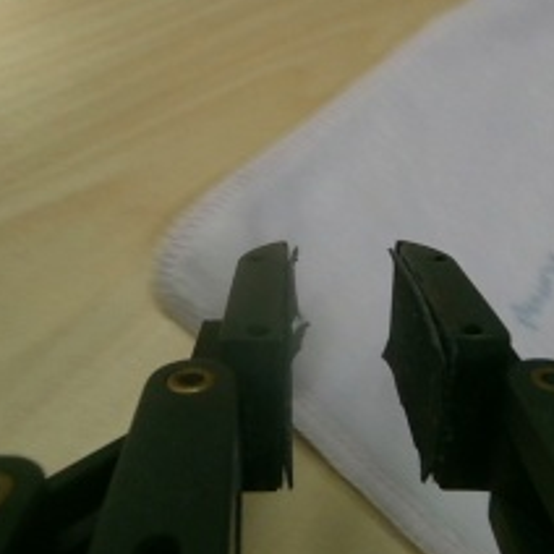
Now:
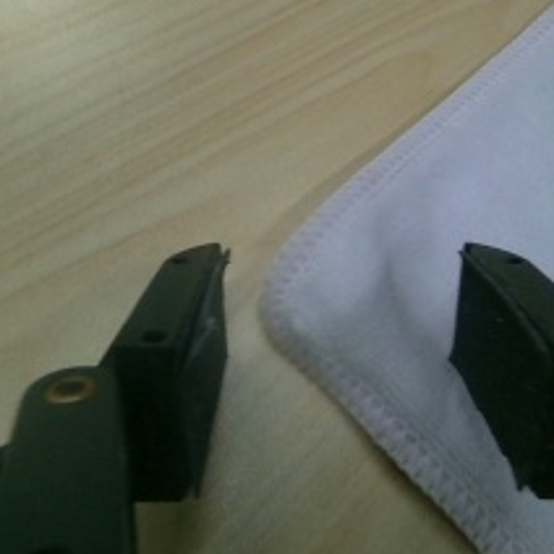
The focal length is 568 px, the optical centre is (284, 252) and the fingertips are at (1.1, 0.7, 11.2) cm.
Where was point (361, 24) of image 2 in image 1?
[249, 44]
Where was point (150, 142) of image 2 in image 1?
[62, 133]
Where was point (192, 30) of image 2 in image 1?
[101, 43]
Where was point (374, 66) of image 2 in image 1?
[258, 78]
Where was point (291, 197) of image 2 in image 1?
[181, 181]
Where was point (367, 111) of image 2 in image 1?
[249, 113]
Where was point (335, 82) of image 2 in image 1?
[224, 89]
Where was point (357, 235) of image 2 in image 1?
[234, 220]
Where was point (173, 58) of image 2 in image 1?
[84, 66]
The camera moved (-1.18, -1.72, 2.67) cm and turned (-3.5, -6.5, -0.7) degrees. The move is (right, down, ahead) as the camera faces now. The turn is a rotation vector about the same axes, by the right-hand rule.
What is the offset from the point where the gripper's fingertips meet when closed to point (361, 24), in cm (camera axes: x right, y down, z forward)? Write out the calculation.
Match in image 1: (249, 44)
Lens distortion: small
Without the rotation = (249, 44) rotated by (3.5, 6.5, 0.7) degrees = (316, 4)
Disparity in x = 316 - 361 = -45 px
Pixels from centre = 316 - 284 = 32 px
Depth = (focal length × move right - pixels from centre × move ahead) / disparity = (568 × (-1.18) - 32 × 2.67) / (-45) = (-670.24 - 85.44) / (-45) = -755.68 / (-45) = 16.8 cm
Right of the camera = (x - centre x) × depth / focal length = (361 - 284) × 16.8 / 568 = 2.3 cm
Down from the camera = (y - centre y) × depth / focal length = (24 - 252) × 16.8 / 568 = -6.7 cm
Offset = (right, down, depth) - fingertips = (2.3, -6.7, 16.8) - (1.1, 0.7, 11.2) = (1.2, -7.4, 5.6) cm
Between the fingers? no
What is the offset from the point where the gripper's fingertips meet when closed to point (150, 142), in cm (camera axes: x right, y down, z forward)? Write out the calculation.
Match in image 1: (62, 133)
Lens distortion: small
Without the rotation = (62, 133) rotated by (3.5, 6.5, 0.7) degrees = (132, 99)
Disparity in y = 99 - 142 = -43 px
Pixels from centre = 99 - 252 = -153 px
Depth = (focal length × move down - pixels from centre × move ahead) / disparity = (568 × (-1.72) - (-153) × 2.67) / (-43) = (-976.96 - (-408.51)) / (-43) = -568.45 / (-43) = 13.2 cm
Right of the camera = (x - centre x) × depth / focal length = (150 - 284) × 13.2 / 568 = -3.1 cm
Down from the camera = (y - centre y) × depth / focal length = (142 - 252) × 13.2 / 568 = -2.6 cm
Offset = (right, down, depth) - fingertips = (-3.1, -2.6, 13.2) - (1.1, 0.7, 11.2) = (-4.2, -3.3, 2.0) cm
Between the fingers? no
